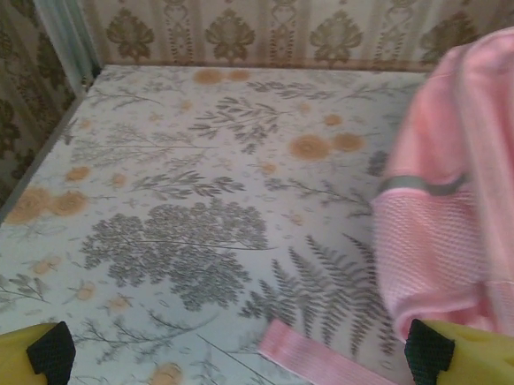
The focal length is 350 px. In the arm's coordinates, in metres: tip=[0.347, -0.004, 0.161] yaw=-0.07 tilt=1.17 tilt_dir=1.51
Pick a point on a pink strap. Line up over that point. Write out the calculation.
Pink strap: at (337, 375)
Spot straight below the gripper: below the picture
Error right in the picture ≈ 0.060 m
Error up in the picture ≈ 0.029 m
Picture right, in the arm's axes = (cos(yaw), sin(yaw)) = (cos(-0.07), sin(-0.07)) = (0.998, -0.070)
Picture up, in the arm's axes = (-sin(yaw), cos(yaw)) = (0.070, 0.998)
Move = error right · picture right + error up · picture up = 0.060 · (0.998, -0.070) + 0.029 · (0.070, 0.998) = (0.062, 0.025) m
Goal = tip + move = (0.347, -0.004) + (0.062, 0.025) = (0.409, 0.021) m
Length of the move = √(0.062² + 0.025²) = 0.067 m
Lined up before the move (within 0.02 m)? 0.067 ≥ 0.02, so no
